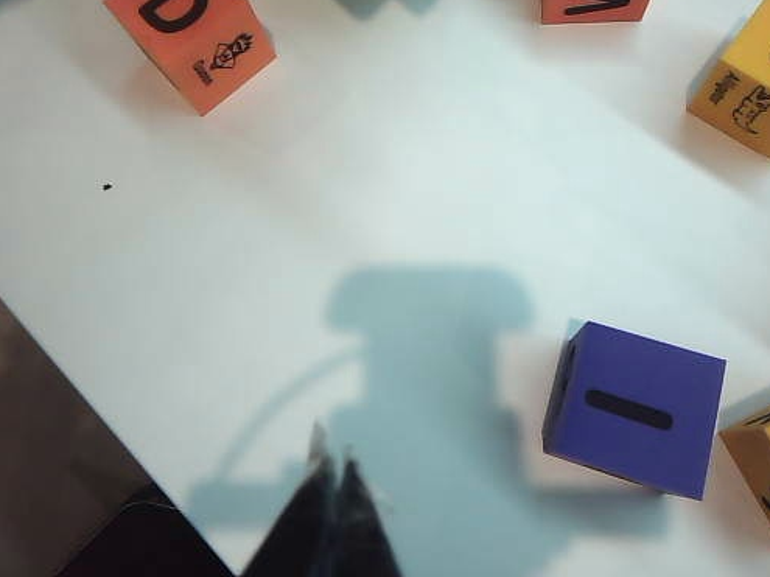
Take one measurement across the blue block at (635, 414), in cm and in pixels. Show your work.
Physical size: about 5.0 cm
Edge pixels: (618, 474), (656, 341)
Size in pixels = sqrt((656 - 618)^2 + (474 - 341)^2) = 138 px
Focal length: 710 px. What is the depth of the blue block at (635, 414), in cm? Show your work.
Depth = focal length * physical size / size in pixels = 710 * 5.0 / 138 = 25.7 cm
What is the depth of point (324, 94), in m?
0.367
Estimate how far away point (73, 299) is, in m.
0.340
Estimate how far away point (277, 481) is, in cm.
30.6
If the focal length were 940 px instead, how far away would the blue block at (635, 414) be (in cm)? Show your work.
Depth = focal length * physical size / size in pixels = 940 * 5.0 / 138 = 34.1 cm
